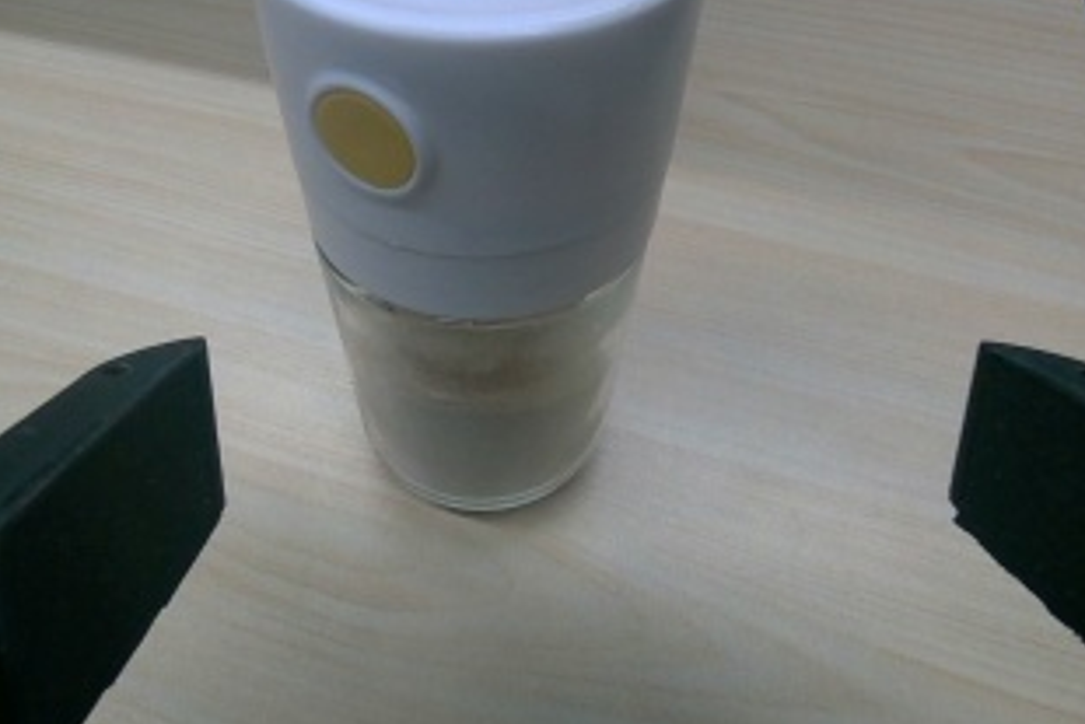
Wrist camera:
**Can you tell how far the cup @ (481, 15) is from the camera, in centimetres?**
It's roughly 9.8cm from the lens.

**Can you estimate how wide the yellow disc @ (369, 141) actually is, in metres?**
Maybe 0.017m.

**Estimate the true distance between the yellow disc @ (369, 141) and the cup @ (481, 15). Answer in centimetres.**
It comes to 2.5cm.

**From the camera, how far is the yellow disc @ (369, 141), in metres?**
0.110m or so.

